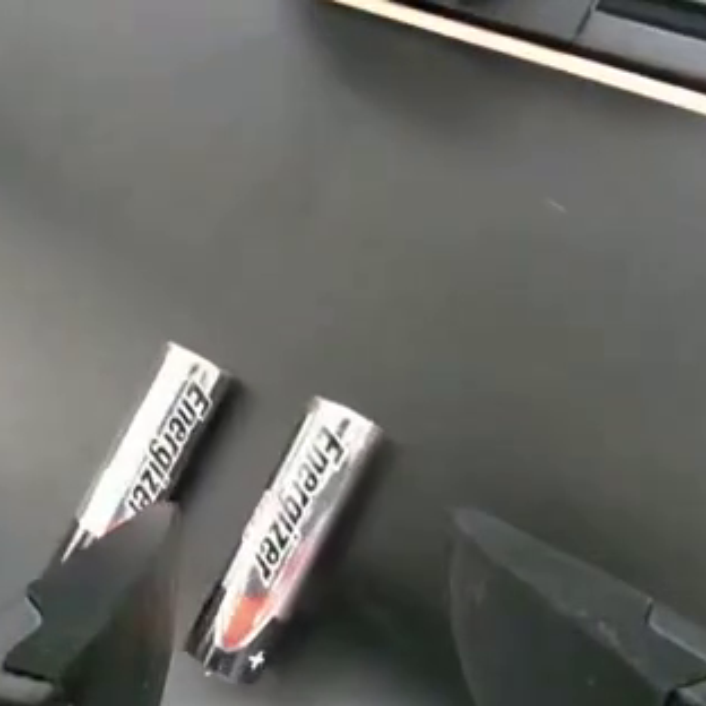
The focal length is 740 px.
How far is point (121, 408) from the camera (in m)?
0.14
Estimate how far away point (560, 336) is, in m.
0.12
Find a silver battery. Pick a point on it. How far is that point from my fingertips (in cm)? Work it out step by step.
Where the fingertips would meet: pixel (317, 543), depth ≈ 11.0 cm
Silver battery: pixel (155, 449), depth ≈ 12.9 cm
Forward = object depth - fingertip depth = 12.9 - 11.0 = 1.9 cm
Right of the fingertips ≈ -2.7 cm
Down from the fingertips ≈ -1.3 cm
Total distance = √(forward² + right² + down²) = √(1.9² + (-2.7)² + (-1.3)²) = 3.5 cm
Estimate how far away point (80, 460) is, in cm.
13.6
